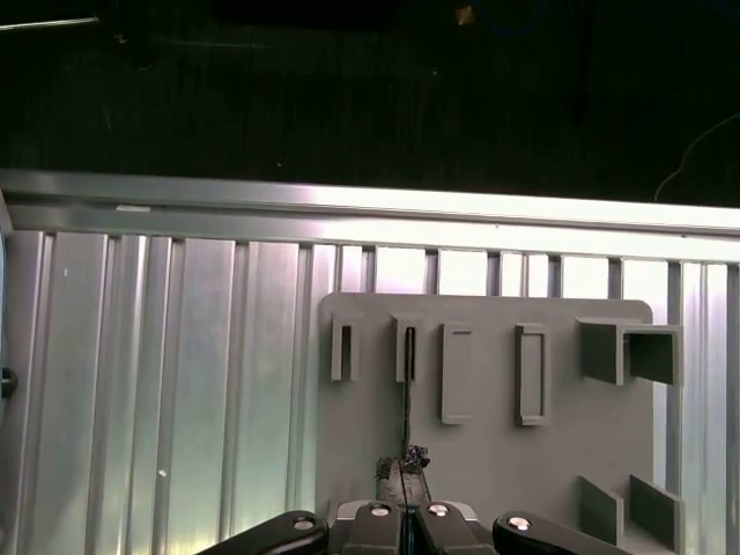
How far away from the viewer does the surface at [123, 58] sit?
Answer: 1140 mm
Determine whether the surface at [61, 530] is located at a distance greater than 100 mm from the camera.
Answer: Yes
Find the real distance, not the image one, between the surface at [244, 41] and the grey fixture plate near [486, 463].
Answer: 1199 mm
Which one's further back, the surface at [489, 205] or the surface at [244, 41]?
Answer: The surface at [244, 41]
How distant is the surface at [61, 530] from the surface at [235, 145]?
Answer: 1000 mm
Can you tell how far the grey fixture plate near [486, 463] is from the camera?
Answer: 277 mm
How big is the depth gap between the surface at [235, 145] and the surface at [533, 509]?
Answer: 854 mm
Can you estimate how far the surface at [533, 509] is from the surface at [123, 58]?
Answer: 1326 mm
